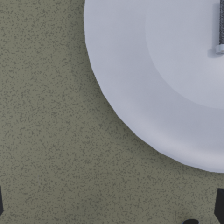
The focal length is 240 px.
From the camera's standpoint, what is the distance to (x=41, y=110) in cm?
20.4

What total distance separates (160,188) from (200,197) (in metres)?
0.036

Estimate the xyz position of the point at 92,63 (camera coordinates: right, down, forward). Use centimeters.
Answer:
(-1.5, -3.8, 18.3)

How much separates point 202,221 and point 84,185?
0.106 meters

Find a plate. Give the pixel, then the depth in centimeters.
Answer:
(179, 76), 20.6 centimeters

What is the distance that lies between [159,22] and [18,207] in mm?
199

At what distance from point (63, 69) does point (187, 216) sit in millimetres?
166

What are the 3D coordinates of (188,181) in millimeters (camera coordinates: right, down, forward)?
(66, 60, 208)

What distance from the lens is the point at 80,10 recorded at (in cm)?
20.7

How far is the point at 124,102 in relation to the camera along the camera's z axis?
7.37 inches

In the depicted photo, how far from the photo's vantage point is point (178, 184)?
0.681ft

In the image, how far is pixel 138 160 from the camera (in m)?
0.206

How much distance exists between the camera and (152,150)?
207mm

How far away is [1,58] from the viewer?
0.666 feet

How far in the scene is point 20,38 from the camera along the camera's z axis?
0.204 m

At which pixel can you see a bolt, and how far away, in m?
[222,30], 0.201 m
